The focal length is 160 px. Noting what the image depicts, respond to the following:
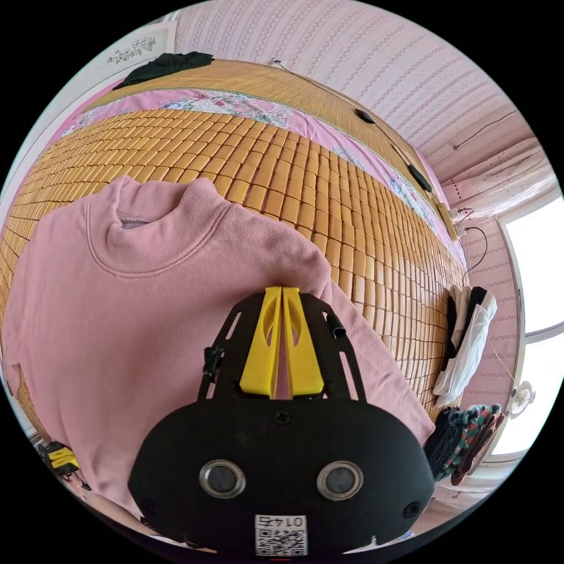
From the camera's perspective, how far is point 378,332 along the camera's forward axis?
0.19m

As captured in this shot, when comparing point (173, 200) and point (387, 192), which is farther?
point (387, 192)

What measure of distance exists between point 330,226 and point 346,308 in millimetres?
105

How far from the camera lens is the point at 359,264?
20.5cm

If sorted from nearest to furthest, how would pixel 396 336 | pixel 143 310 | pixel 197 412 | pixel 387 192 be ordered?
pixel 197 412, pixel 143 310, pixel 396 336, pixel 387 192

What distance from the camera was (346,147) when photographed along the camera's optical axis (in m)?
0.28

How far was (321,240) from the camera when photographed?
190 millimetres

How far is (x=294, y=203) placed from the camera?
18.8cm

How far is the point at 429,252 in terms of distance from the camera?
0.31 metres

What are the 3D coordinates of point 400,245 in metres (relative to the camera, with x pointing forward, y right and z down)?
(0.258, 0.221, -0.078)

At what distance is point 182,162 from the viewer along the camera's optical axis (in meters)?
0.15

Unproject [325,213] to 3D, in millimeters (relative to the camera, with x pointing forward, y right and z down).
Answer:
(201, 56, -97)

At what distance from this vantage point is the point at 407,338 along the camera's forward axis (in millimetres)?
219

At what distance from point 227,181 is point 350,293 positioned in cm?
19.8

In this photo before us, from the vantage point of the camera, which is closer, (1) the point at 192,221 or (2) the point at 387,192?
(1) the point at 192,221

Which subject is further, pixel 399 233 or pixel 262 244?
pixel 399 233

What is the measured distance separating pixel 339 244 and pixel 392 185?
30.4 cm

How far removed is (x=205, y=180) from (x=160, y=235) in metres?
0.07

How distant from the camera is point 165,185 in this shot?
0.13 meters

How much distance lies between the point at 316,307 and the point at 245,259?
77 millimetres

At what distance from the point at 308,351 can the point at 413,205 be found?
20.07 inches

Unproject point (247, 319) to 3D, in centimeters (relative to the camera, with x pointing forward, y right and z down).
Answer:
(8.8, -2.0, 1.8)

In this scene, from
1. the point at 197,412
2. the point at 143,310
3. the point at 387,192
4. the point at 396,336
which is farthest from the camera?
the point at 387,192
